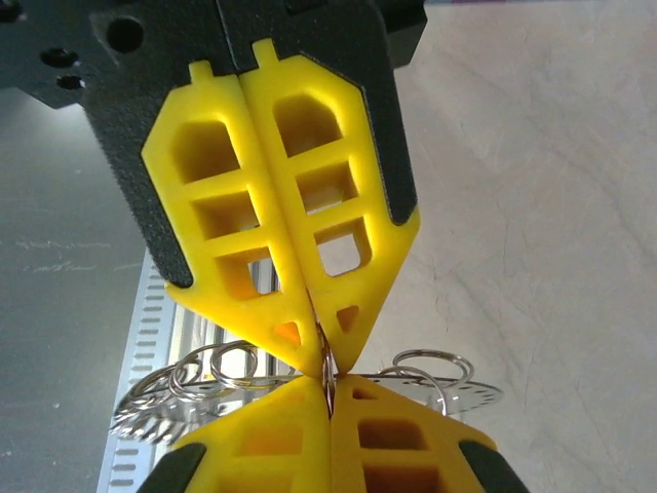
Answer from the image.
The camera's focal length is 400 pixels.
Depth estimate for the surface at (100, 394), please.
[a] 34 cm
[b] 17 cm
[a] 34 cm

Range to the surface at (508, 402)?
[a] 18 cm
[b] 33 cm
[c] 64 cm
[b] 33 cm

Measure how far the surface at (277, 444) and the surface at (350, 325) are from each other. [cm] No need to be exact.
3 cm.

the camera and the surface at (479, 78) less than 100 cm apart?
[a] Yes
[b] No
[a] Yes

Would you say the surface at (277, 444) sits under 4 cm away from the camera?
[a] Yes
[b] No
[b] No

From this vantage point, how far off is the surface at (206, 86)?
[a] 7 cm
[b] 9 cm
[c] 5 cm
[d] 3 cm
[a] 7 cm

